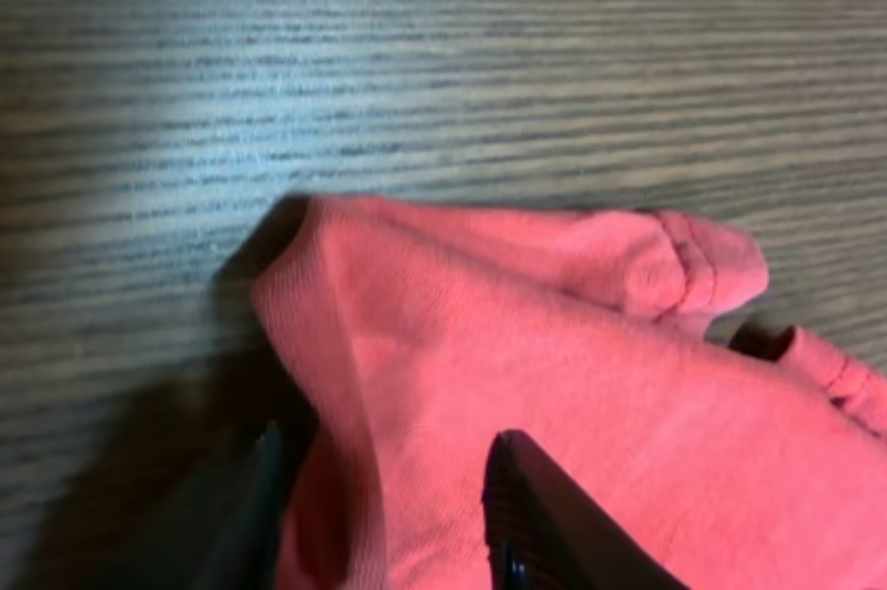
Straight-line range from the fingertips to the red cloth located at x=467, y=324: 1.2 in.
